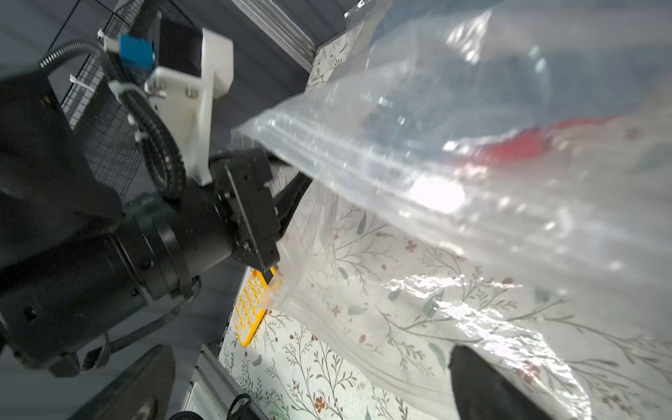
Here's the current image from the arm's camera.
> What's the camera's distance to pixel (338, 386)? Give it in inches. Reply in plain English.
Pixel (338, 386) lies at roughly 14.5 in from the camera.
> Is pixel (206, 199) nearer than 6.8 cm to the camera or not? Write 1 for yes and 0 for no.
0
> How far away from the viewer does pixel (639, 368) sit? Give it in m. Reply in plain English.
Pixel (639, 368) sits 0.209 m from the camera.
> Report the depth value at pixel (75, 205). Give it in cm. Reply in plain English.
Relative to the camera, pixel (75, 205) sits at a depth of 10.5 cm.
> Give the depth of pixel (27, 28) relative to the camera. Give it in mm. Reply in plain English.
From where the picture was taken, pixel (27, 28) is about 408 mm away.
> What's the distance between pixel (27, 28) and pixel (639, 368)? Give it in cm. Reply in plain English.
Straight-line distance, pixel (27, 28) to pixel (639, 368): 81.4 cm.
